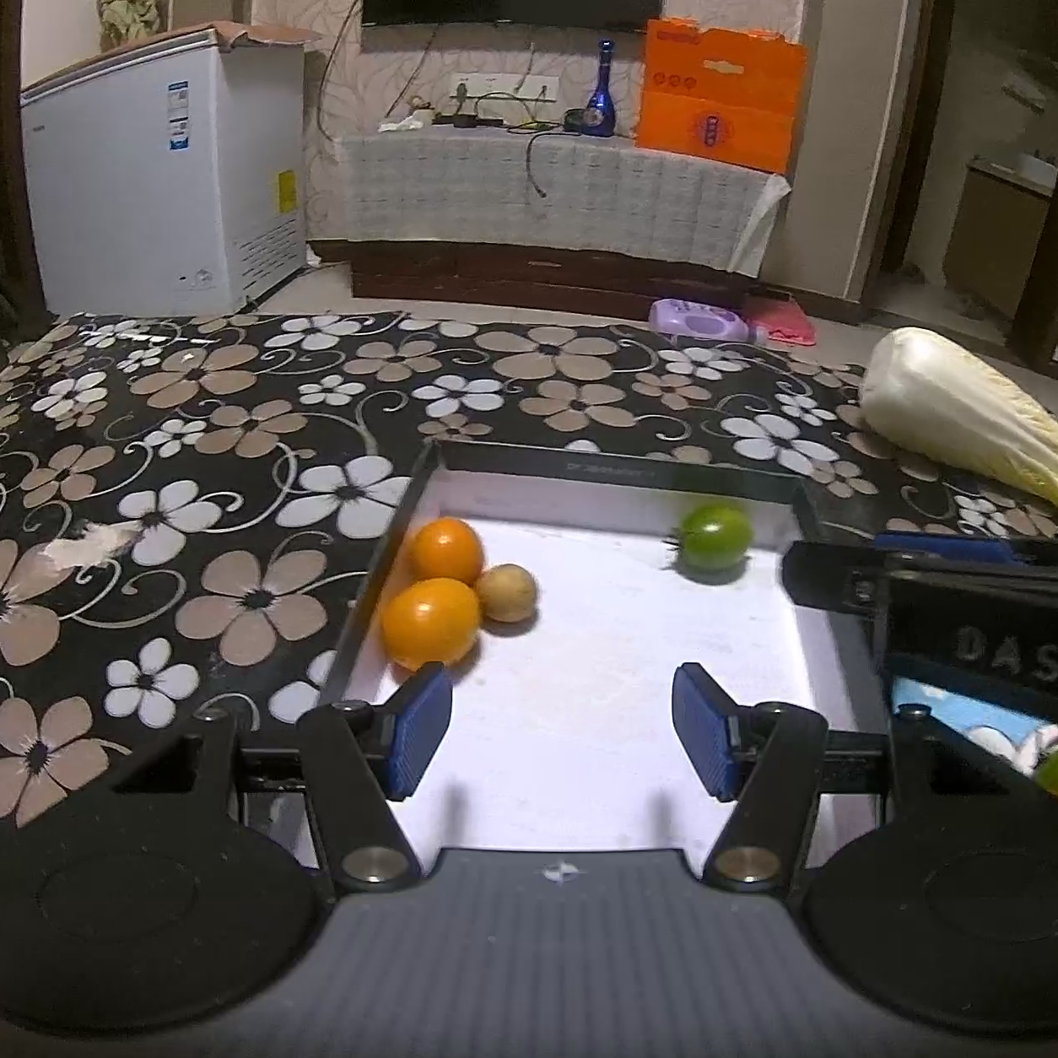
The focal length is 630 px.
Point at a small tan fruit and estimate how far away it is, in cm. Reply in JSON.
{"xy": [508, 593], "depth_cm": 24.1}
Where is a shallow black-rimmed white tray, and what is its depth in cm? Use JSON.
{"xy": [410, 515], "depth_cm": 25.3}
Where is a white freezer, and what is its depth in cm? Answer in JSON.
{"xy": [169, 170], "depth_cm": 124.5}
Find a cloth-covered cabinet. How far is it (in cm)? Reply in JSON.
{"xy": [557, 195], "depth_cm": 150.8}
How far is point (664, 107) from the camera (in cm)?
136.2
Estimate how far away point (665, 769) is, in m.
0.207
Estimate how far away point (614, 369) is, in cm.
45.1
